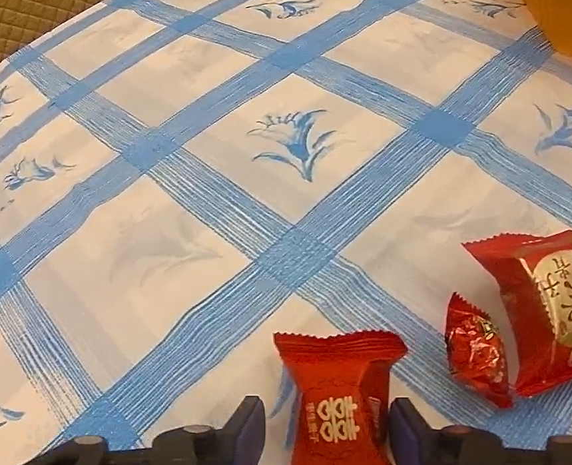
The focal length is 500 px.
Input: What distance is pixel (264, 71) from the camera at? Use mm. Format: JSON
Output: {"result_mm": 315}
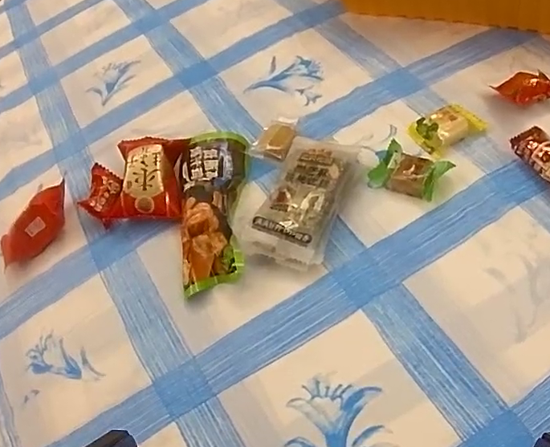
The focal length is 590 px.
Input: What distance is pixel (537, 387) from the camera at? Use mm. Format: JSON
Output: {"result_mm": 263}
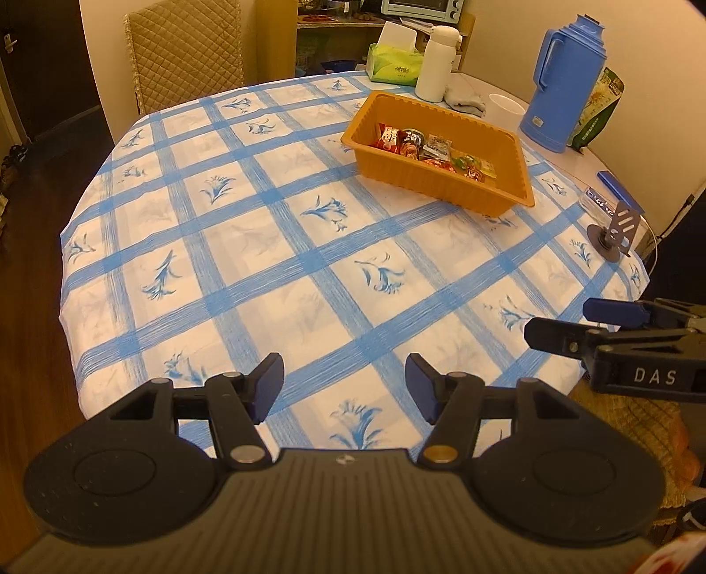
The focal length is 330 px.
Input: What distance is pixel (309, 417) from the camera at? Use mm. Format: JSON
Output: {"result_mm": 274}
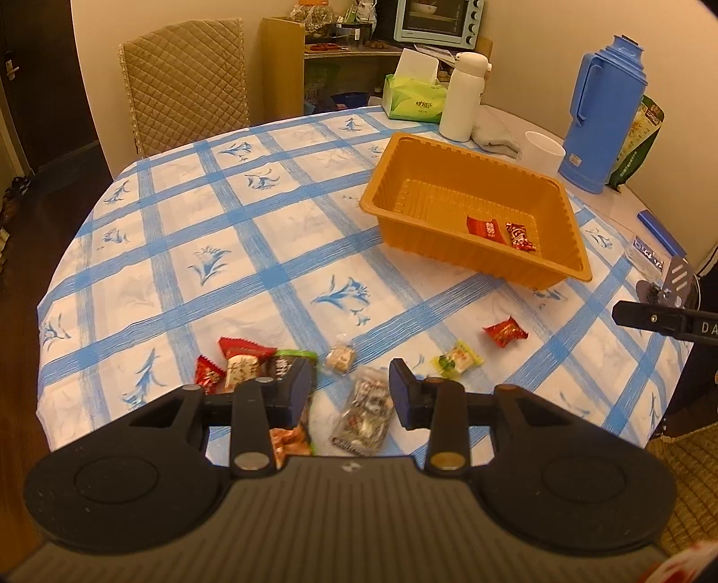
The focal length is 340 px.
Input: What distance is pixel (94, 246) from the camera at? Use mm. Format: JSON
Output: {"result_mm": 362}
